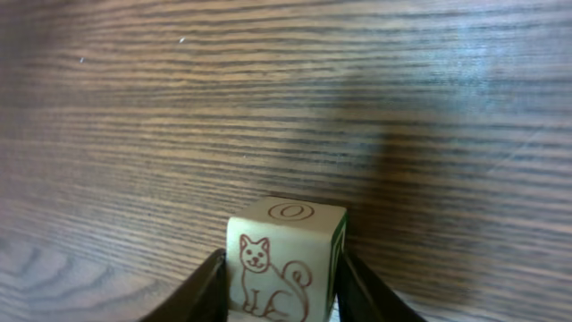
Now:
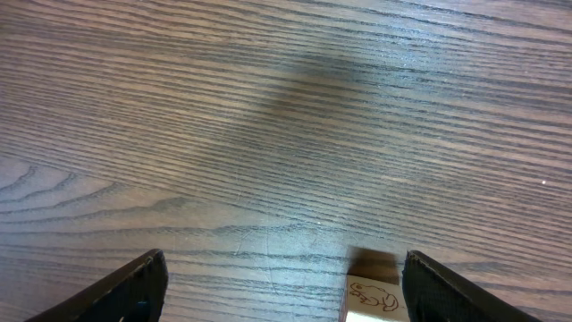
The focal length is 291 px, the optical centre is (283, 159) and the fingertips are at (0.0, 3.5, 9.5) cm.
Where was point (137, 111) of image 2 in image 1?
[180, 185]
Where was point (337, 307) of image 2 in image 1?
out of view
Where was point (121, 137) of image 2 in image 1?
[164, 220]
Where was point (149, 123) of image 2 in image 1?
[196, 201]
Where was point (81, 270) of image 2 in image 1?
out of view
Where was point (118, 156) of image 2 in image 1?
[160, 245]
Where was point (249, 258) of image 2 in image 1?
out of view
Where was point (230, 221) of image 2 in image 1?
out of view
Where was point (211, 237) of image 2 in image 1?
out of view
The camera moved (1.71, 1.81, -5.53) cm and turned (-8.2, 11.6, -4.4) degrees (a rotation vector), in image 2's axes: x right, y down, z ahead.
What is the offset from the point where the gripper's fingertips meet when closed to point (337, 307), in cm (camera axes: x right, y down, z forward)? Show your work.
In image 1: out of view, so can't triangulate
Depth by eye ~ 17.4 cm
Right of the camera = (x - centre x) * depth / focal length = (337 - 283) * 17.4 / 291 = 3.2 cm
Down from the camera = (y - centre y) * depth / focal length = (307 - 159) * 17.4 / 291 = 8.8 cm
Offset = (right, down, depth) - fingertips = (3.2, 8.8, 17.4) - (0.0, 3.5, 9.5) = (3.2, 5.3, 7.9) cm
Would the fingertips close on that exact spot? no
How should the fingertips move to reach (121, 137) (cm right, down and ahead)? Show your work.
In image 1: (164, 220)
Lens distortion: small
Without the rotation = (164, 220) rotated by (8.2, -11.6, 4.4) degrees = (88, 169)
Shift in x = 88 - 121 = -33 px
Pixels from centre = 88 - 283 = -195 px
Depth = (focal length * move right - pixels from centre * move ahead) / shift = (291 * 1.71 - (-195) * (-5.53)) / (-33) = (497.61 - 1078.35) / (-33) = -580.74 / (-33) = 17.6 cm
Right of the camera = (x - centre x) * depth / focal length = (121 - 283) * 17.6 / 291 = -9.8 cm
Down from the camera = (y - centre y) * depth / focal length = (137 - 159) * 17.6 / 291 = -1.3 cm
Offset = (right, down, depth) - fingertips = (-9.8, -1.3, 17.6) - (0.0, 3.5, 9.5) = (-9.8, -4.8, 8.1) cm
Would the fingertips close on that exact spot? no
